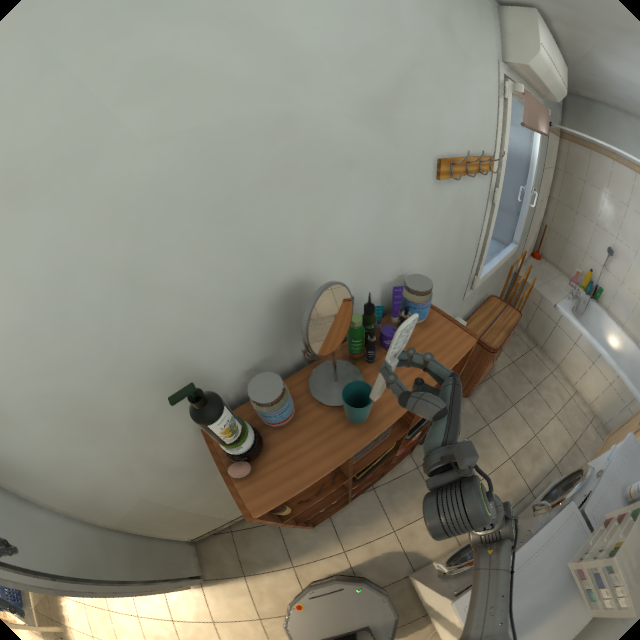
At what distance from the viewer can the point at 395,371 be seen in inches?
27.79

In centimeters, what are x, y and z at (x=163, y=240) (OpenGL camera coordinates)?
(-25.7, 13.1, -36.8)

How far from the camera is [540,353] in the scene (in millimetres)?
1962

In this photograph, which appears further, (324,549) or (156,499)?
(324,549)

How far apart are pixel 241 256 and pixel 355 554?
1704 mm

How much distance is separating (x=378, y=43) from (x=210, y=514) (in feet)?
6.280

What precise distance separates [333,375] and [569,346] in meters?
2.443

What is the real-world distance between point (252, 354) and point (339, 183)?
448 mm

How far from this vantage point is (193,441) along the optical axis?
672 mm

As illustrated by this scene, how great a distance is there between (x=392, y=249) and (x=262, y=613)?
2057 millimetres

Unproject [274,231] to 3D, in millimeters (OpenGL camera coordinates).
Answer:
(-89, 172, -489)

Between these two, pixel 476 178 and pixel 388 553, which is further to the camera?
pixel 388 553

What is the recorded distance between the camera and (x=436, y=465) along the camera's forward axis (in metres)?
0.274

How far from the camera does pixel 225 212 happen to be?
409 millimetres

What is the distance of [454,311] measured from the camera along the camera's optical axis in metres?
1.403

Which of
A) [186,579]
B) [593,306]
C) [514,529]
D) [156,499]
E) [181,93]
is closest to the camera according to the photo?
[181,93]

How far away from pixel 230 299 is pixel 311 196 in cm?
26.5

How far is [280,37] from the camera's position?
25.5 centimetres

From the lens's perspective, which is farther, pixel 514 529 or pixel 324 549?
pixel 324 549

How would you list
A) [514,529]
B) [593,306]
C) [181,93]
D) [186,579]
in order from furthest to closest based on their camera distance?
[593,306]
[186,579]
[514,529]
[181,93]

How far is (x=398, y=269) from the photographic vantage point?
0.814 meters

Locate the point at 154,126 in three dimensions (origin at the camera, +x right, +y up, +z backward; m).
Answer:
(-0.241, 0.281, -0.256)

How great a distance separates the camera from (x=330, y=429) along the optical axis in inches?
23.83
